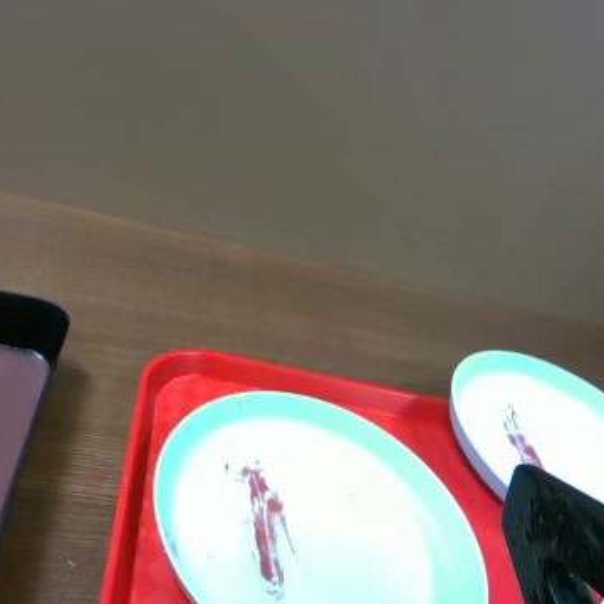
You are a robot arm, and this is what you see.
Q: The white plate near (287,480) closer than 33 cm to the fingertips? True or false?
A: True
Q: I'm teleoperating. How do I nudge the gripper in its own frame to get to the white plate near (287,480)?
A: Right by 3.3 cm, down by 17.0 cm, forward by 17.9 cm
